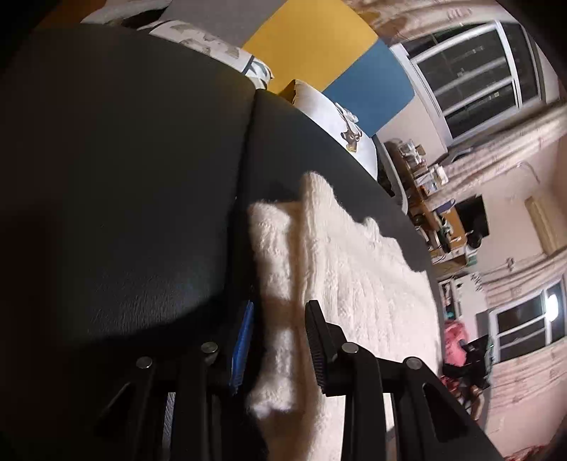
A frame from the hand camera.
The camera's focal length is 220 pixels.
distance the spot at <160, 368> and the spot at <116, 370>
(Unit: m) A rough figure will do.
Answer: approx. 0.04 m
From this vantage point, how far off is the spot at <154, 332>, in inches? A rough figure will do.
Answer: approx. 4 in
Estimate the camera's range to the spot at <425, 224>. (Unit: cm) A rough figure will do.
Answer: approx. 138 cm
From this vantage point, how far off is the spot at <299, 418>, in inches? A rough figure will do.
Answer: approx. 4 in
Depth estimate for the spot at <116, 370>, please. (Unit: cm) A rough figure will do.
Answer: approx. 7 cm
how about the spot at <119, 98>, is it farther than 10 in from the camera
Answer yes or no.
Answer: no
